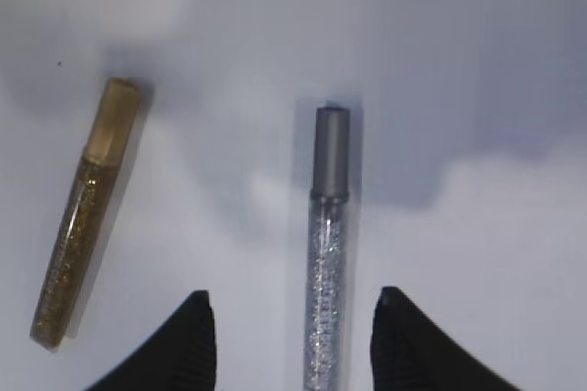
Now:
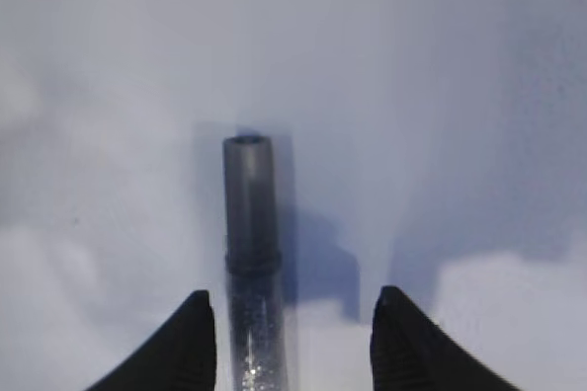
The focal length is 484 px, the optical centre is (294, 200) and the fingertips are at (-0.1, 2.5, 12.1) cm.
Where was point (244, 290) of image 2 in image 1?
[321, 214]
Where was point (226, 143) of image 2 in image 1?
[319, 110]
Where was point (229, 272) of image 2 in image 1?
[313, 199]
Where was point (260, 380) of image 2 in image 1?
[327, 280]
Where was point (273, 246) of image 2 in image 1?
[344, 184]
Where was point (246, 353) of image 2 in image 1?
[318, 258]
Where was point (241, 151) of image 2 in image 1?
[329, 116]
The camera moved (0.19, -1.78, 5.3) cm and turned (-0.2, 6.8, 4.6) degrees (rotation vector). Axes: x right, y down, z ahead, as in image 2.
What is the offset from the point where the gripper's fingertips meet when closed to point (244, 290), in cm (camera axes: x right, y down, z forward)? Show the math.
Same point in image 1: (321, 214)
Lens distortion: small
Without the rotation = (321, 214) rotated by (0.2, -6.8, -4.6) degrees = (265, 212)
Disparity in y = 212 - 290 = -78 px
Pixels from centre = 212 - 200 = 12 px
Depth = (focal length * move down - pixels from centre * move ahead) / disparity = (484 * (-1.78) - 12 * 5.3) / (-78) = (-861.52 - 63.6) / (-78) = -925.12 / (-78) = 11.9 cm
Right of the camera = (x - centre x) * depth / focal length = (244 - 294) * 11.9 / 484 = -1.2 cm
Down from the camera = (y - centre y) * depth / focal length = (290 - 200) * 11.9 / 484 = 2.2 cm
Offset = (right, down, depth) - fingertips = (-1.2, 2.2, 11.9) - (-0.1, 2.5, 12.1) = (-1.1, -0.3, -0.2) cm
Would closing now pinch that exact spot? yes
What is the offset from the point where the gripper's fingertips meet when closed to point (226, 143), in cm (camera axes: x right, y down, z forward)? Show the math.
Same point in image 1: (319, 110)
Lens distortion: small
Without the rotation = (319, 110) rotated by (0.2, -6.8, -4.6) degrees = (254, 109)
Disparity in y = 109 - 143 = -34 px
Pixels from centre = 109 - 200 = -91 px
Depth = (focal length * move down - pixels from centre * move ahead) / disparity = (484 * (-1.78) - (-91) * 5.3) / (-34) = (-861.52 - (-482.3)) / (-34) = -379.22 / (-34) = 11.2 cm
Right of the camera = (x - centre x) * depth / focal length = (226 - 294) * 11.2 / 484 = -1.6 cm
Down from the camera = (y - centre y) * depth / focal length = (143 - 200) * 11.2 / 484 = -1.3 cm
Offset = (right, down, depth) - fingertips = (-1.6, -1.3, 11.2) - (-0.1, 2.5, 12.1) = (-1.5, -3.8, -0.9) cm
Would closing now pinch that exact spot? no
